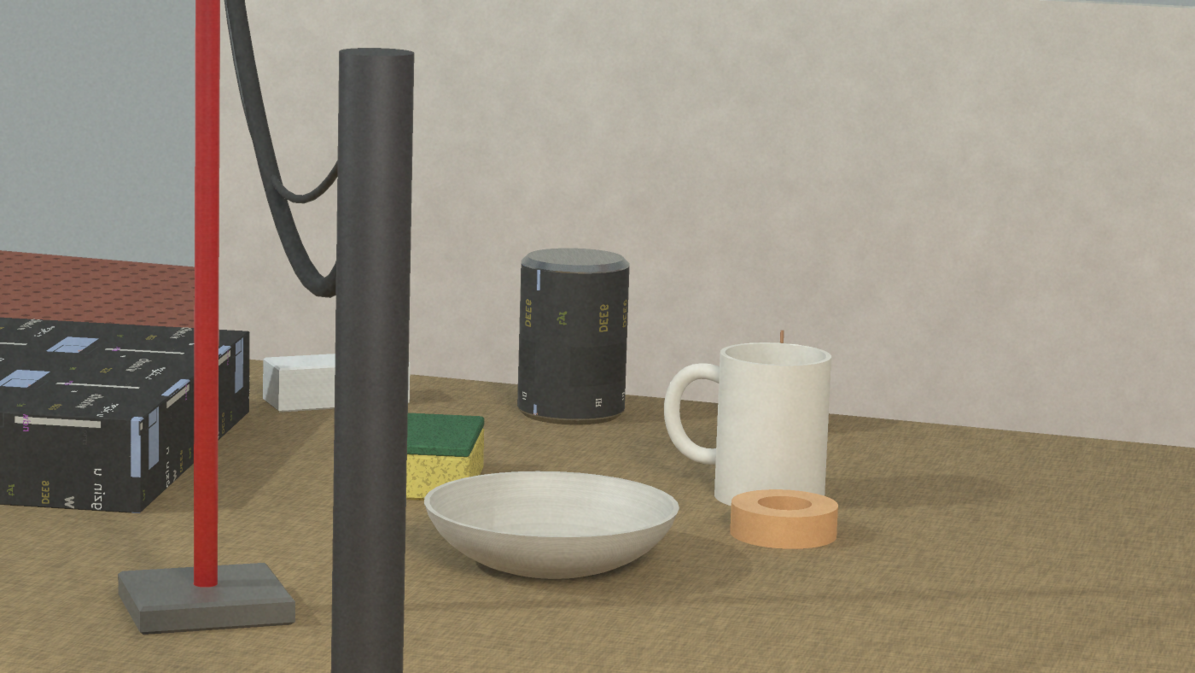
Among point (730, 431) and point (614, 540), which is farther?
point (730, 431)

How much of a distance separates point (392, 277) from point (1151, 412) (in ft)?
4.21

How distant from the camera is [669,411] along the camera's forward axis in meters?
1.80

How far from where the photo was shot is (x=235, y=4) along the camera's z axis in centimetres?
138.7

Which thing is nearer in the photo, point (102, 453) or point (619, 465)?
point (102, 453)

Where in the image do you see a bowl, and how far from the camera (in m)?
[550,515], 1.683 m

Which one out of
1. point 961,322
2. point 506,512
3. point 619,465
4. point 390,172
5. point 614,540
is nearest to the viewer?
point 390,172

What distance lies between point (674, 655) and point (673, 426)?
0.34 m

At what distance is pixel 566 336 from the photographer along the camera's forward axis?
1950mm

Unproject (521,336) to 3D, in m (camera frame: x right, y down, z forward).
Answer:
(-0.051, 0.000, 1.974)

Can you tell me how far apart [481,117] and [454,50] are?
60 mm

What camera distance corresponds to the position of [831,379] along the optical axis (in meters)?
2.38

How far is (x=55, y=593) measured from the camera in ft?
5.08

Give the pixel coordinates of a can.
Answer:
(573,336)

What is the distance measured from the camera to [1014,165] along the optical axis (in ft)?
7.55

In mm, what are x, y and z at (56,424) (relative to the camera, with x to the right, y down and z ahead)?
(-318, 52, 1704)

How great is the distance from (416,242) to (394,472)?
1307 mm

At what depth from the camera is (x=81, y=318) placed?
20.563ft

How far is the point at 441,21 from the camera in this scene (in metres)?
2.41
